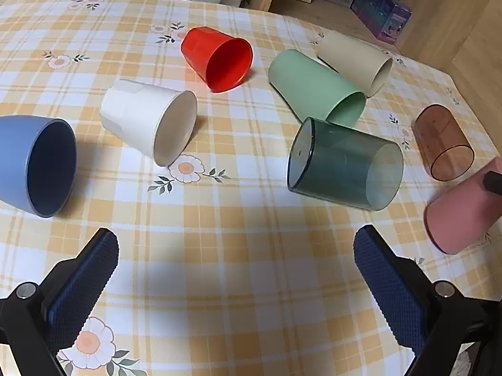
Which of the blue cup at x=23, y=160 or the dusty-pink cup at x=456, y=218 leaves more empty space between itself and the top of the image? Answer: The dusty-pink cup.
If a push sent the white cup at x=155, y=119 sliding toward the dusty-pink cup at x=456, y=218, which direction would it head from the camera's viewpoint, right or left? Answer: Right.
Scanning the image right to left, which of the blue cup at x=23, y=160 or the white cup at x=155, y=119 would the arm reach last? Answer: The blue cup.
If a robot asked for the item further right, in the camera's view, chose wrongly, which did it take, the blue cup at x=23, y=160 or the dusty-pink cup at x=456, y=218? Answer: The blue cup.
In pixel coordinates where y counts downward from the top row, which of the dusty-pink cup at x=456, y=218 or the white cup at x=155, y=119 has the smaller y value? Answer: The white cup.
